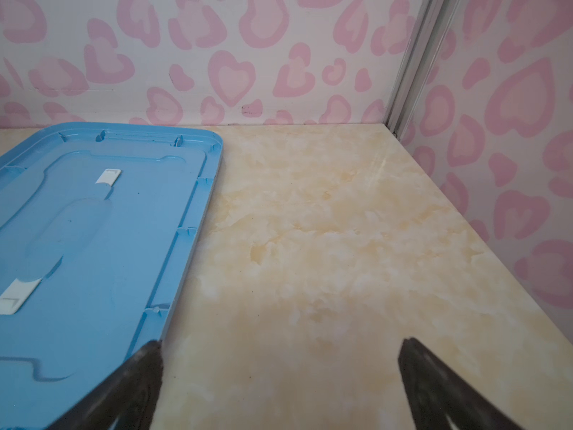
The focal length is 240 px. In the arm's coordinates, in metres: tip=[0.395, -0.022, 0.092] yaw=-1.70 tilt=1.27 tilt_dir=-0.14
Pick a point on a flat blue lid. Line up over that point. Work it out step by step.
Flat blue lid: pixel (69, 242)
Going straight down, the gripper lands at: (274, 402)
Offset right in the picture ≈ -0.187 m
Offset up in the picture ≈ 0.111 m
Picture right, in the arm's axes = (cos(yaw), sin(yaw)) = (cos(-1.70), sin(-1.70)) = (-0.129, -0.992)
Picture up, in the arm's axes = (-sin(yaw), cos(yaw)) = (0.992, -0.129)
Move = offset right × picture right + offset up × picture up = -0.187 × (-0.129, -0.992) + 0.111 × (0.992, -0.129) = (0.134, 0.171) m
Goal = tip + move = (0.395, -0.022) + (0.134, 0.171) = (0.529, 0.149) m
Distance to move = √(0.134² + 0.171²) = 0.217 m
Already lined up (within 0.02 m)? 0.217 ≥ 0.02, so no
